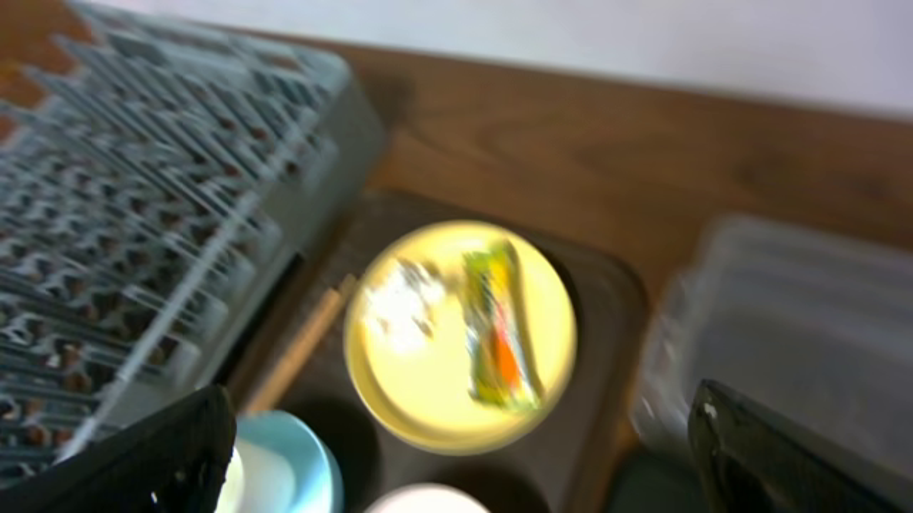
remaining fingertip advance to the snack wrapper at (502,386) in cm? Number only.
20.9
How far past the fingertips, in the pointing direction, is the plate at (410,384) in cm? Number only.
22.7
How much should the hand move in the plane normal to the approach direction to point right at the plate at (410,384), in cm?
left: 3.6, down: 18.1
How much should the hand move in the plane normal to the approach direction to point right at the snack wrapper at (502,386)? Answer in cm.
right: 3.7, down: 16.8
